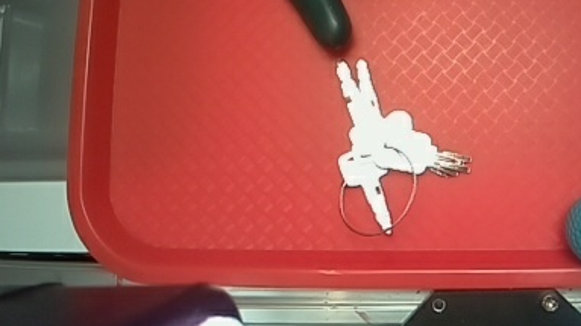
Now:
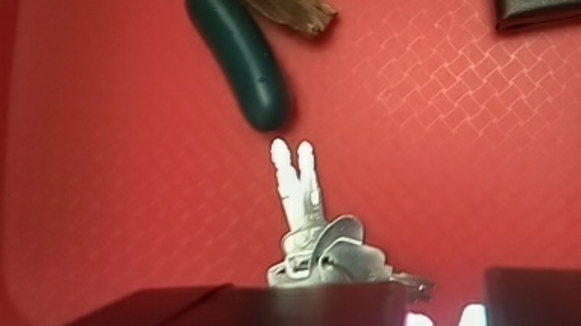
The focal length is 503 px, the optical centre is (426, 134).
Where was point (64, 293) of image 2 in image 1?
[166, 203]
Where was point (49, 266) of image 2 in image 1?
[153, 182]
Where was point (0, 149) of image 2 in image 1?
[108, 92]
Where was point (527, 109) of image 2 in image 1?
[527, 21]
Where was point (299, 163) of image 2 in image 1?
[358, 74]
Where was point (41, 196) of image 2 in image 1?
[145, 126]
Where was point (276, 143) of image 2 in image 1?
[338, 62]
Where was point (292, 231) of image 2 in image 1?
[355, 126]
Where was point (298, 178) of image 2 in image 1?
[357, 86]
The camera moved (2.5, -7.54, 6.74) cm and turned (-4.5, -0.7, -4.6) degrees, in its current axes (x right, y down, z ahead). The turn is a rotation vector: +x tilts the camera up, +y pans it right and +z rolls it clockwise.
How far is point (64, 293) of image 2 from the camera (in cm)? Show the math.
Match in image 1: (166, 203)
Lens distortion: too large to triangulate
Depth: about 24.2 cm
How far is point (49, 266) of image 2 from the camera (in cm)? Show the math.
Match in image 1: (153, 182)
Lens distortion: too large to triangulate
Depth: about 24.2 cm
